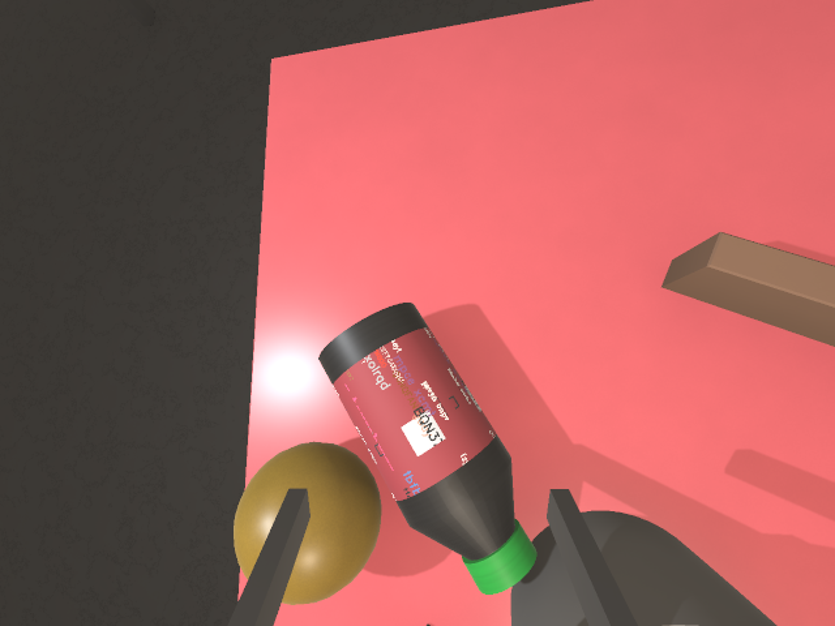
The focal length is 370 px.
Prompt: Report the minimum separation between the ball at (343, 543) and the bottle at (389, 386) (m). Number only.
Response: 0.007

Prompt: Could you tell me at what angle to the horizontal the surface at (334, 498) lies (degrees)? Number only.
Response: 51

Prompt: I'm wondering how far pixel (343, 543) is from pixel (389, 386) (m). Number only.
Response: 0.066

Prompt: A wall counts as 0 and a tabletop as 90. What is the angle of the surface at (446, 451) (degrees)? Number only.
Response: 70

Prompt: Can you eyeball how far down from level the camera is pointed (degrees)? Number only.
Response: 76

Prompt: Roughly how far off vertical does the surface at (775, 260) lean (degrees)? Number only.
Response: 90

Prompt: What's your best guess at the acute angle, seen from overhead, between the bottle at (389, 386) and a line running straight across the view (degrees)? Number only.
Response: 58

